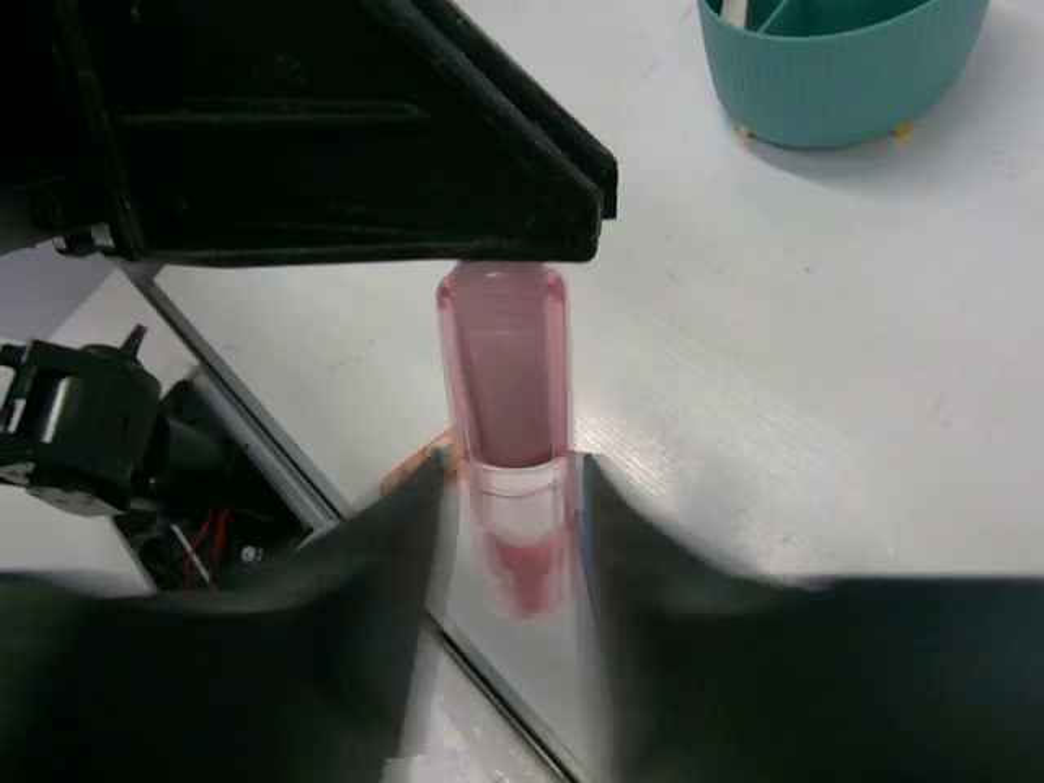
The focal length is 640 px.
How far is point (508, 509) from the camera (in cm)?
14.2
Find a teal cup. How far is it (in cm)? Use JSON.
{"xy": [821, 72], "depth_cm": 32.0}
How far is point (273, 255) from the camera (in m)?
0.11
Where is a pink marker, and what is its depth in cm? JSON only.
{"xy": [501, 310], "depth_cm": 12.7}
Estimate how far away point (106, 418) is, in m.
0.34
